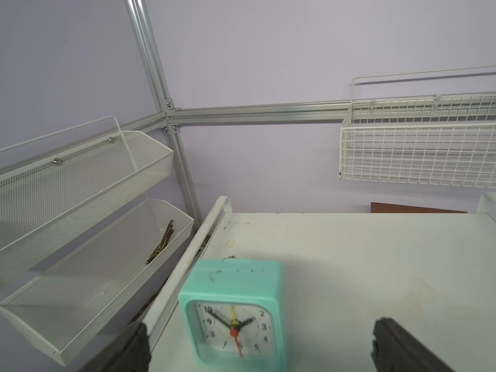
Query: width check, the mint green square alarm clock vs 1 inch: is it wider
a: Yes
b: No
Result: a: Yes
